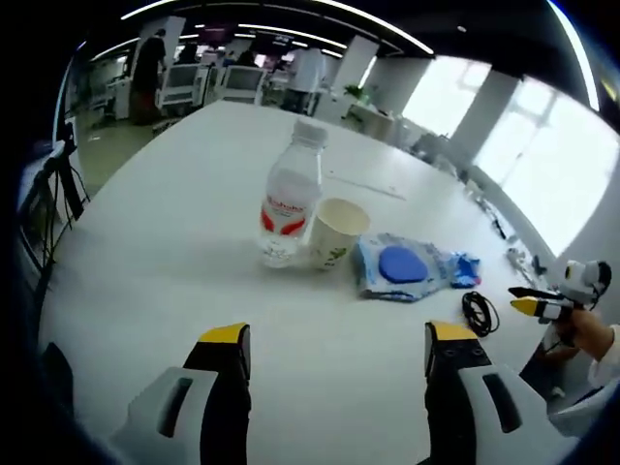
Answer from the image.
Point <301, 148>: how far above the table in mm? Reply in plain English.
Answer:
Relative to the table, the height of point <301, 148> is 154 millimeters.
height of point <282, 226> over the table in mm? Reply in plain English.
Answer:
Measured up from the table, point <282, 226> is at 75 millimeters.
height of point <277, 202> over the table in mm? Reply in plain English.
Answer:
Measured up from the table, point <277, 202> is at 102 millimeters.
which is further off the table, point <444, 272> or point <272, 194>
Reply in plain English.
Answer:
The one that's higher is point <272, 194>.
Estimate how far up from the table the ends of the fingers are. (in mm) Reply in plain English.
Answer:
To bring its tips level with the table, the hand must descend 102 millimeters.
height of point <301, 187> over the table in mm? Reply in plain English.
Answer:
Measured up from the table, point <301, 187> is at 122 millimeters.
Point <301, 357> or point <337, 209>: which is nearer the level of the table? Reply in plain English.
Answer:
Of point <301, 357> and point <337, 209>, point <301, 357> is lower.
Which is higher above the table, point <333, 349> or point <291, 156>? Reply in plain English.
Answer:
Of point <333, 349> and point <291, 156>, point <291, 156> is higher.
